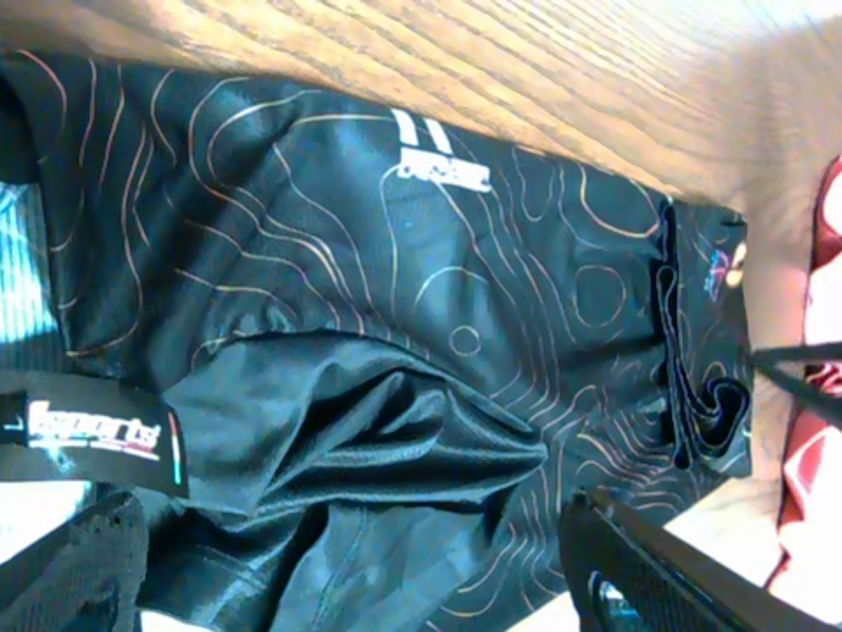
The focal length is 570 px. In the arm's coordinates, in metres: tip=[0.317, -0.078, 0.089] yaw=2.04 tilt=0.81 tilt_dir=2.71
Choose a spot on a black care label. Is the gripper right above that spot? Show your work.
Black care label: at (81, 429)
Spot straight below the gripper: (190, 450)
Offset right in the picture ≈ -0.025 m
Offset up in the picture ≈ 0.007 m
Picture right, in the arm's axes = (cos(yaw), sin(yaw)) = (cos(2.04), sin(2.04)) = (-0.452, 0.892)
Picture up, in the arm's axes = (-sin(yaw), cos(yaw)) = (-0.892, -0.452)
Move = offset right × picture right + offset up × picture up = -0.025 × (-0.452, 0.892) + 0.007 × (-0.892, -0.452) = (0.005, -0.025) m
Goal = tip + move = (0.317, -0.078) + (0.005, -0.025) = (0.322, -0.103) m
Distance to move = √(0.005² + (-0.025)²) = 0.025 m
Lined up (within 0.02 m)? 0.025 ≥ 0.02, so no
